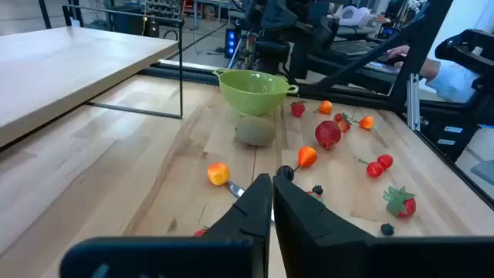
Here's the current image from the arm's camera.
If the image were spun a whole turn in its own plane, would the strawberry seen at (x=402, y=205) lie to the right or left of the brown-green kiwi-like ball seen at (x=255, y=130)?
right
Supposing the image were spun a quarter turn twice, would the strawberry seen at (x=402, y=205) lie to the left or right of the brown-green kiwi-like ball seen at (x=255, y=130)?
left
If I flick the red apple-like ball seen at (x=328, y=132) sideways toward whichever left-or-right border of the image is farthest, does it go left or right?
left
